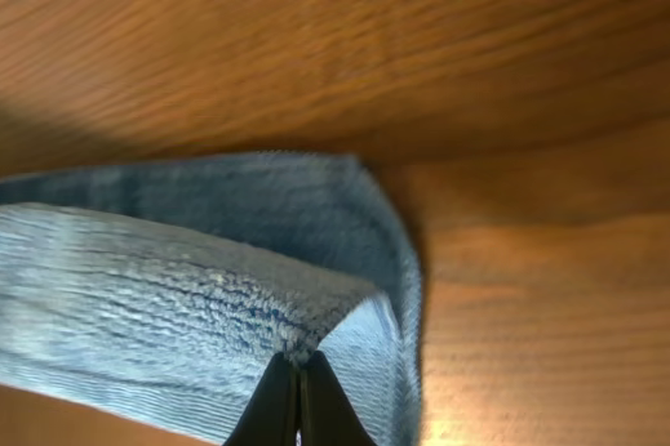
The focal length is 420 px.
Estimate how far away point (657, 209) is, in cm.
12.2
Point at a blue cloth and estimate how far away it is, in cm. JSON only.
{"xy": [125, 315], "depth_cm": 19.3}
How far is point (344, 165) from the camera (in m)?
0.164
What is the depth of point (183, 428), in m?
0.207
